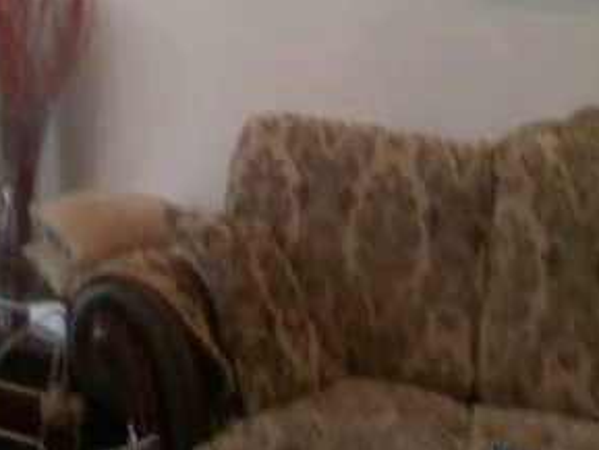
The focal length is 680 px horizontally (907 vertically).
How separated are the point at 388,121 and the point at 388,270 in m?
0.49

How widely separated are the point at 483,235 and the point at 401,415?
505 mm

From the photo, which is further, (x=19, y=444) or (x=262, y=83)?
(x=262, y=83)

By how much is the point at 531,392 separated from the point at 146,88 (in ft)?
4.92

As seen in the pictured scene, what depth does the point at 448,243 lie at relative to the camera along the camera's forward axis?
1.84 meters

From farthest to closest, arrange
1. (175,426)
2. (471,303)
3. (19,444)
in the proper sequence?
(471,303) → (19,444) → (175,426)

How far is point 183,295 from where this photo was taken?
1.47 metres

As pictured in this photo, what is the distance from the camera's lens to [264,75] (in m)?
2.30

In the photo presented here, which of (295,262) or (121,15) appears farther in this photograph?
(121,15)

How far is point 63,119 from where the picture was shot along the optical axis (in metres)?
2.51

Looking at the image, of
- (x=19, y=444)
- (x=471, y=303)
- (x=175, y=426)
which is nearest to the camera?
(x=175, y=426)

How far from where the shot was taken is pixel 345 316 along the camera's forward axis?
1.85m

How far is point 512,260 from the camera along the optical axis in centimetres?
180.3

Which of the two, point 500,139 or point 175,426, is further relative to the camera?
point 500,139

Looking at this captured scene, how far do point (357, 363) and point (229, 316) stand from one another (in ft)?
1.53

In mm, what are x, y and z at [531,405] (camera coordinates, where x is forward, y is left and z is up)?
(1730, -592, -346)

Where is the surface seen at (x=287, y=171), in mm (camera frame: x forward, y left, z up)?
(1957, 36, 116)

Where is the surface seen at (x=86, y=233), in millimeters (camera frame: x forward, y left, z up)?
(1884, 600, -18)

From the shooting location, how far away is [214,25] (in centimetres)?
233.9

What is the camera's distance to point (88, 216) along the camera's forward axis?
194.7 centimetres

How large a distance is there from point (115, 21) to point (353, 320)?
49.39 inches

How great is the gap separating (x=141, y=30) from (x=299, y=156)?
81.6 centimetres

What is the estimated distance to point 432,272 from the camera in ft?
6.01
